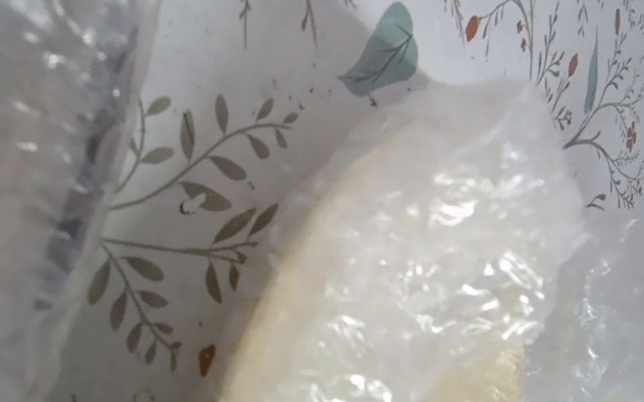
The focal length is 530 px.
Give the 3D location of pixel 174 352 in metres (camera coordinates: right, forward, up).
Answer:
(-0.029, 0.097, -0.028)

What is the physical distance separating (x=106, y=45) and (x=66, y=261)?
0.034 meters

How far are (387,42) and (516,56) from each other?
7.4cm

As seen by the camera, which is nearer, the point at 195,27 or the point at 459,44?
the point at 195,27

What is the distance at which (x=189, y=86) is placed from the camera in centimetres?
9.7

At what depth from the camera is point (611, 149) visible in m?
0.285

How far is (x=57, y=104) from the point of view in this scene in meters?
0.077

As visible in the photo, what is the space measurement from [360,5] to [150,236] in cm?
7.6

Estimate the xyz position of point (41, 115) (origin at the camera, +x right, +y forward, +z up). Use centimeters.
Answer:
(-4.3, 7.5, 1.3)

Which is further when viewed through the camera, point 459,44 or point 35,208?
point 459,44

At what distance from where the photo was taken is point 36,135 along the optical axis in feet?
0.243

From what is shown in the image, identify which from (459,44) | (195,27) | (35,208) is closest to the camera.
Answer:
(35,208)

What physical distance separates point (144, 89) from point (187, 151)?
0.045 ft

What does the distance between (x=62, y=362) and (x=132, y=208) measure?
0.091 ft

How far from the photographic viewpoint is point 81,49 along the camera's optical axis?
80 millimetres

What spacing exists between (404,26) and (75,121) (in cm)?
9.6

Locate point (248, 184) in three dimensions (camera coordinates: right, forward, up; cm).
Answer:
(-1.6, 11.0, 0.3)

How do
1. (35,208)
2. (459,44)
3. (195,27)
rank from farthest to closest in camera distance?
(459,44) → (195,27) → (35,208)

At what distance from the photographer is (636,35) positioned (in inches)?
11.55

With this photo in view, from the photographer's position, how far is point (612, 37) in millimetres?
270

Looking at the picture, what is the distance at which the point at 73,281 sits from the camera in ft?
0.263

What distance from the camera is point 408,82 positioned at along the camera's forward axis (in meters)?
0.153
